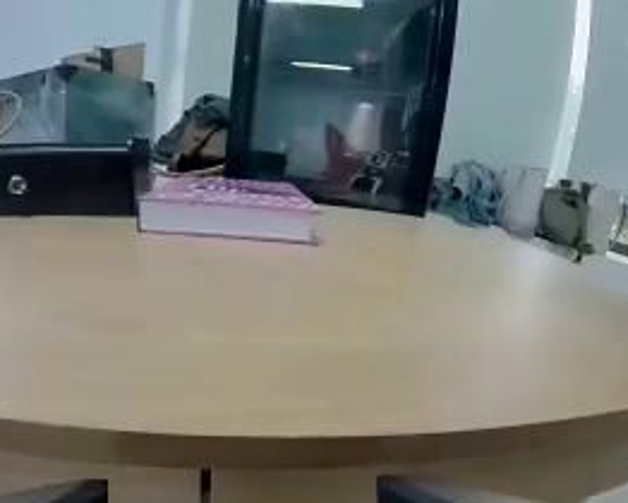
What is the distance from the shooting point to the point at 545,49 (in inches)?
53.06

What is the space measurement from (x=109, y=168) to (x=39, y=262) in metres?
0.16

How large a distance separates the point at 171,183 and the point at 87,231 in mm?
148

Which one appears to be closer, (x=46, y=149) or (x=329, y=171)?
(x=46, y=149)

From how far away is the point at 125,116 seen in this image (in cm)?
136.9

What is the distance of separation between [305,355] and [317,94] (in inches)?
24.17

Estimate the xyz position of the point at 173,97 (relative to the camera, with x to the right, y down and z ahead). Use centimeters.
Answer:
(-65.4, -76.8, 162.9)

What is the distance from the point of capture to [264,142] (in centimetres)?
68.6

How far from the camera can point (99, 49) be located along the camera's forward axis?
4.762 ft

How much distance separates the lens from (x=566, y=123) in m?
1.40

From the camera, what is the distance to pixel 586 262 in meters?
1.25

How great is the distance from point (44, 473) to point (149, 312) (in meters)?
0.09

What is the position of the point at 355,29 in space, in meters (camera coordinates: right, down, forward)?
(0.082, -0.395, 0.613)

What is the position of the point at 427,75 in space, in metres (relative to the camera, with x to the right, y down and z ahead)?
(0.199, -0.304, 0.605)

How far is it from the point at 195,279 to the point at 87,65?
5.891 feet

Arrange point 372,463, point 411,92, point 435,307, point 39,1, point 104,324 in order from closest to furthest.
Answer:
1. point 372,463
2. point 104,324
3. point 435,307
4. point 411,92
5. point 39,1

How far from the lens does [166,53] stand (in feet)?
5.00

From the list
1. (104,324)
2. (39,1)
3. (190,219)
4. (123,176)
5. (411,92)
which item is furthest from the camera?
(39,1)

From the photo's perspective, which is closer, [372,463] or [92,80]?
[372,463]

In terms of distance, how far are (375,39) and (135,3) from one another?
151.3 centimetres

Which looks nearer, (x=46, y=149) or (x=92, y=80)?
(x=46, y=149)

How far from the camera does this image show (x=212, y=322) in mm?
158

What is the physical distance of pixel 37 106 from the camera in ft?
3.52
